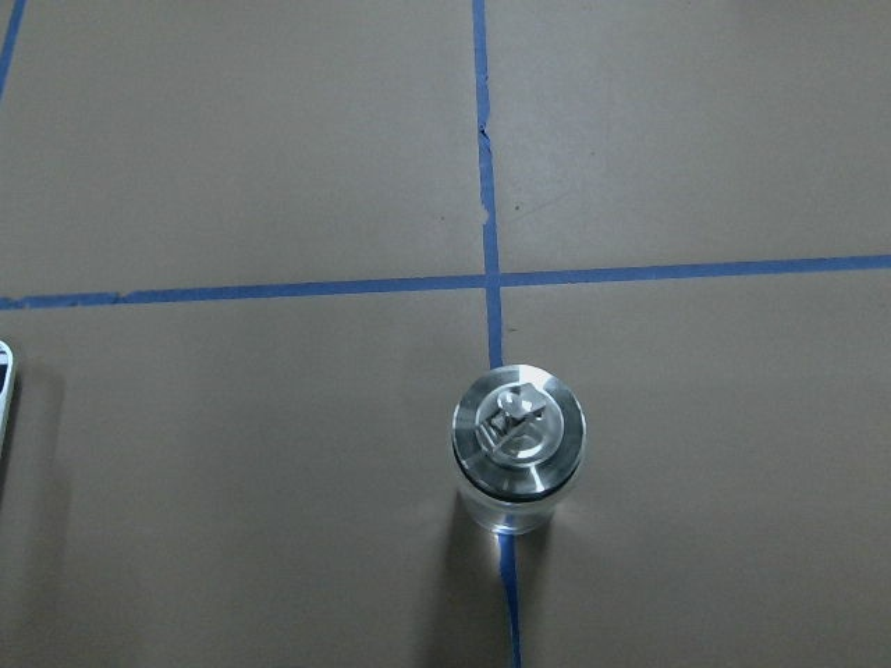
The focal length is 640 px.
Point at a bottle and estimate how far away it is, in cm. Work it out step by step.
Position in the image: (518, 423)
Edge pixels: (453, 449), (584, 449)
Apparent size = 584 - 453 = 131 px
Physical size ≈ 5.0 cm
Distance from the camera = focal length · physical size / apparent size = 640 · 5.0 / 131 = 24.4 cm
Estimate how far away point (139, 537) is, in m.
0.400
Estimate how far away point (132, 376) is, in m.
0.438
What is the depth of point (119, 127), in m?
0.512
